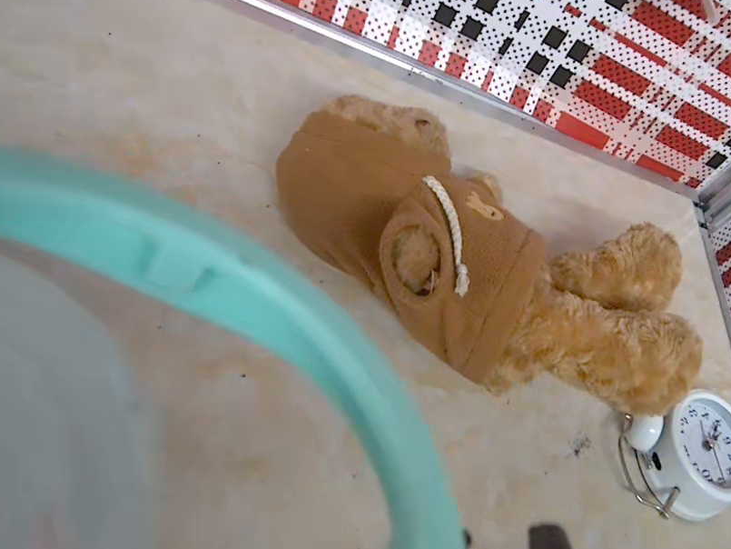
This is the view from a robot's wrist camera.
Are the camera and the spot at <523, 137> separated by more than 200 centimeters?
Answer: no
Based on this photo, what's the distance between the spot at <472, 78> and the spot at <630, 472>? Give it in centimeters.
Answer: 40.7 centimeters
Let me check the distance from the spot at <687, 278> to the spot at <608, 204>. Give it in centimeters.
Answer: It's about 11.1 centimeters.
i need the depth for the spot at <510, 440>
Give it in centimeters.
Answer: The camera is 43.3 centimeters from the spot at <510, 440>.
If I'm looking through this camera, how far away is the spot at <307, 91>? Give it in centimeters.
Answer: That's 53.6 centimeters.
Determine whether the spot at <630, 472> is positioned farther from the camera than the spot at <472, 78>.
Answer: no
